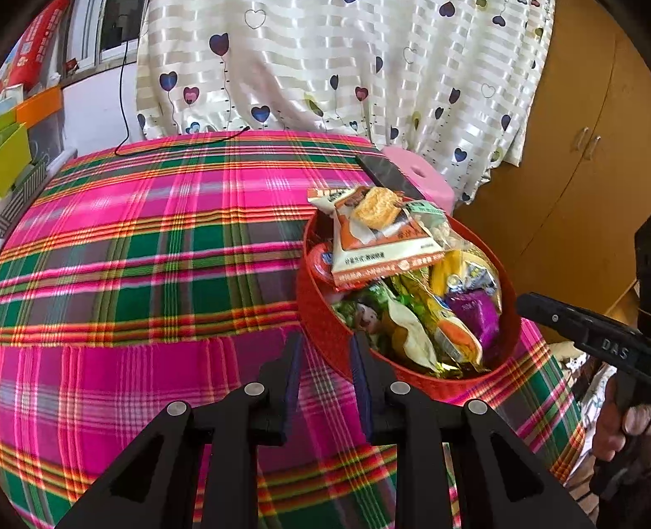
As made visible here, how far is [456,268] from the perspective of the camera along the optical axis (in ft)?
0.678

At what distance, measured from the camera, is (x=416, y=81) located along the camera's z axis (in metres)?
0.594

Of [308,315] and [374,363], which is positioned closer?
[374,363]

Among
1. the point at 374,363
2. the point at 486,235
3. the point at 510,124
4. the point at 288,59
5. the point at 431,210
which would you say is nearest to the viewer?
the point at 374,363

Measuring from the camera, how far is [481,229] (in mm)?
926

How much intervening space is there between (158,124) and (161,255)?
0.497 meters

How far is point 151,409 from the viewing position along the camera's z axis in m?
0.125

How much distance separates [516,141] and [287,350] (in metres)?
1.059

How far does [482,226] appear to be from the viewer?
921 mm

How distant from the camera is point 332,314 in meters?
0.150

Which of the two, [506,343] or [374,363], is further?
[506,343]

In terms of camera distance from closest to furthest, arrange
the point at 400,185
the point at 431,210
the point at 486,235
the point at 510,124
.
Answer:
1. the point at 431,210
2. the point at 400,185
3. the point at 510,124
4. the point at 486,235

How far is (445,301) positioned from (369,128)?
697mm

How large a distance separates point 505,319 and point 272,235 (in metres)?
0.256

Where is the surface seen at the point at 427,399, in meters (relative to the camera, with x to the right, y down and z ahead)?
(0.033, 0.043, 0.070)

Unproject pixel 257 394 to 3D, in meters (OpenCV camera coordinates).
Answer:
(-0.022, 0.042, 0.074)

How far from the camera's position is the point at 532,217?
0.707 m

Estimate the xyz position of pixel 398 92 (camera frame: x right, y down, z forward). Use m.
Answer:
(0.213, -0.506, 0.608)

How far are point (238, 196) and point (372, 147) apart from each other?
39.0cm

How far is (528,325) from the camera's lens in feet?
0.837

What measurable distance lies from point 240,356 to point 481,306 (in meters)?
0.184

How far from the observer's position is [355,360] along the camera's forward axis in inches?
3.87

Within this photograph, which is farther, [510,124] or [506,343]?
[510,124]
